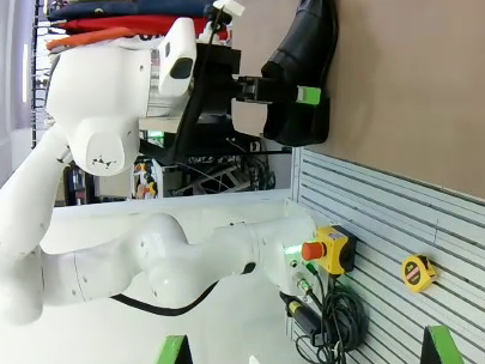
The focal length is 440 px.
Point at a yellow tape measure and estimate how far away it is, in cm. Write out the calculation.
Location: (419, 270)
Endpoints: (404, 259), (431, 286)
Apparent size = √((431 - 404)² + (286 - 259)²) = 38 px
True size ≈ 6.5 cm
Distance from the camera = focal length × true size / apparent size = 440 × 6.5 / 38 = 75.3 cm
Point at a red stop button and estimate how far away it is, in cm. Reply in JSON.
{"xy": [326, 247], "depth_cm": 87.7}
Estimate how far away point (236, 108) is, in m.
1.040
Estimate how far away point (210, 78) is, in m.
0.513
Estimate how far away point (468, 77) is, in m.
0.416
